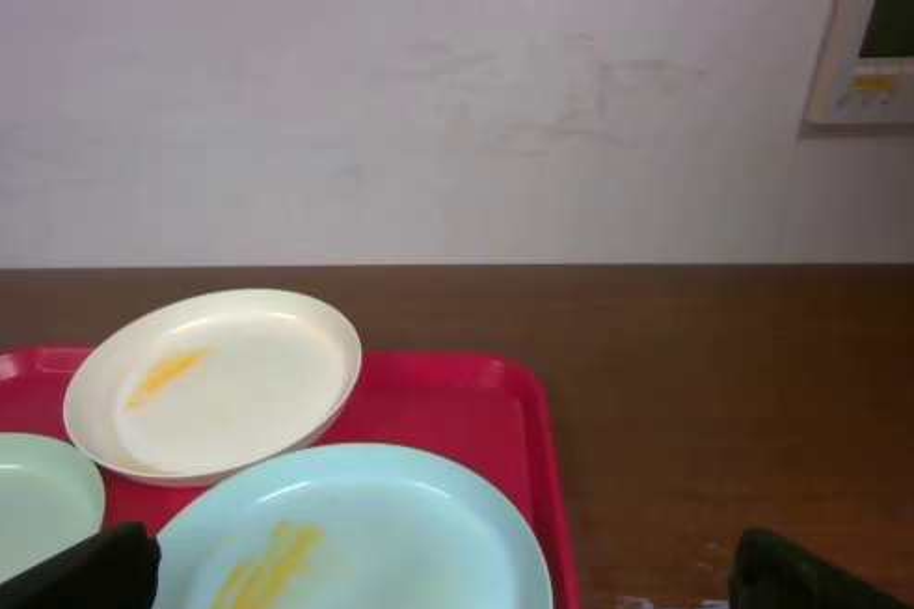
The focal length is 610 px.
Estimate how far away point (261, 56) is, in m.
0.529
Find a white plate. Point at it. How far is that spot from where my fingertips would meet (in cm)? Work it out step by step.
Where the fingertips would meet: pixel (438, 554), depth: about 9.5 cm
White plate: pixel (213, 382), depth: about 41.1 cm
Ahead = object depth - fingertip depth = 41.1 - 9.5 = 31.6 cm
Right of the fingertips: about -15.4 cm
Down from the fingertips: about -0.1 cm
Straight-line distance = sqrt(ahead^2 + right^2 + down^2) = sqrt(31.6^2 + (-15.4)^2 + (-0.1)^2) = 35.2 cm
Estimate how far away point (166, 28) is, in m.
0.519
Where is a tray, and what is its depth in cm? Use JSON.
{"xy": [473, 419], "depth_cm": 39.4}
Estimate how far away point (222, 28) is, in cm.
51.8
